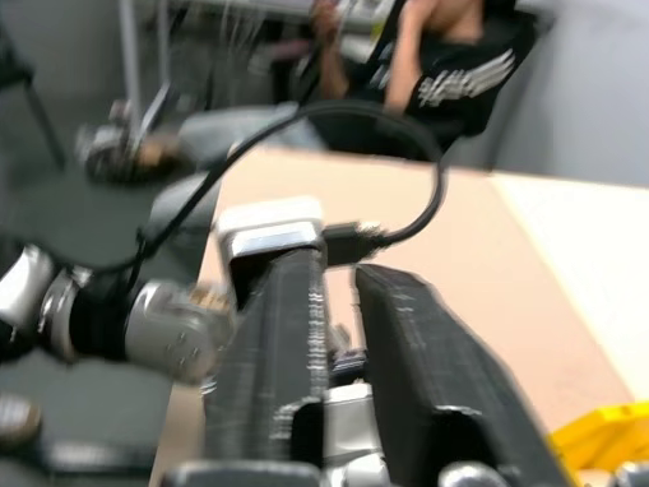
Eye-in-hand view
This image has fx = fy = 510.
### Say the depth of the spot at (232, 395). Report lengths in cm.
6.1 cm.

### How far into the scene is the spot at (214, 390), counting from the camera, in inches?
2.5 in.

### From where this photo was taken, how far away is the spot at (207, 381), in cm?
30.9 cm.

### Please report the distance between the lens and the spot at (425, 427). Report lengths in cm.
6.3 cm.

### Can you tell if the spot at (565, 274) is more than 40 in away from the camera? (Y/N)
N.

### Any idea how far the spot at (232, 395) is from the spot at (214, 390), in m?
0.003 m.

